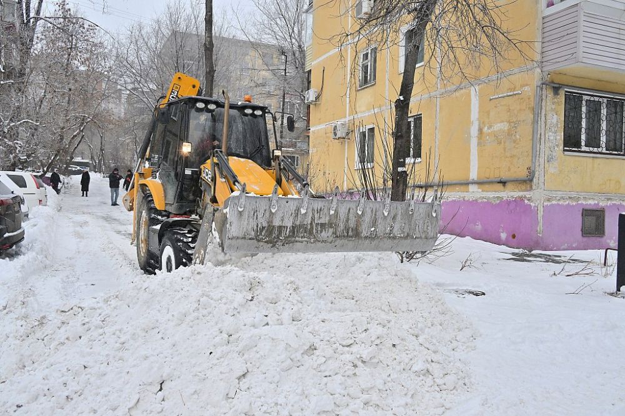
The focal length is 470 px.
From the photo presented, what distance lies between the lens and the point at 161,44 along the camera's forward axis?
99.1ft

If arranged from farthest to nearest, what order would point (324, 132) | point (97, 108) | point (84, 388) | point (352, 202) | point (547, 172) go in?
point (97, 108)
point (324, 132)
point (547, 172)
point (352, 202)
point (84, 388)

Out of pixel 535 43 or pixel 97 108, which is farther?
pixel 97 108

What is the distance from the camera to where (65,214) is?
1811cm

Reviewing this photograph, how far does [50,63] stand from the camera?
21688mm

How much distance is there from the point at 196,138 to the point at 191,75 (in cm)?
2527

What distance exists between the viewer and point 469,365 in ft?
12.5

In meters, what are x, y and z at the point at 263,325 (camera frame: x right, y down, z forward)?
(-0.39, 0.93, 3.72)

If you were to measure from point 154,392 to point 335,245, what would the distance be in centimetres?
281

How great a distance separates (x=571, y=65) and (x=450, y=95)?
129 inches

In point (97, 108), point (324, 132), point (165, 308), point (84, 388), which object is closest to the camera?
point (84, 388)

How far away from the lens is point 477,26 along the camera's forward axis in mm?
8023

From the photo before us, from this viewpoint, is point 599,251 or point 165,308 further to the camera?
point 599,251

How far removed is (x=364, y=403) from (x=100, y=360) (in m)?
1.95

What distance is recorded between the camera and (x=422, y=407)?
3203 millimetres

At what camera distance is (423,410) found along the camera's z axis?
125 inches

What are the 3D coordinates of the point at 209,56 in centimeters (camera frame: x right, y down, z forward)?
(-325, -479, 1477)

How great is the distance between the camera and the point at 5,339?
408cm

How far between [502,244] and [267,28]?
74.2 ft

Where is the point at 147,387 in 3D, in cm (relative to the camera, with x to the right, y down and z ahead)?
(-110, 120, 312)

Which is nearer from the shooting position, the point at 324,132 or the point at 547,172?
the point at 547,172

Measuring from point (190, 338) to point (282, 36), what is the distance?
27363 mm

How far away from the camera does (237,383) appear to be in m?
3.13
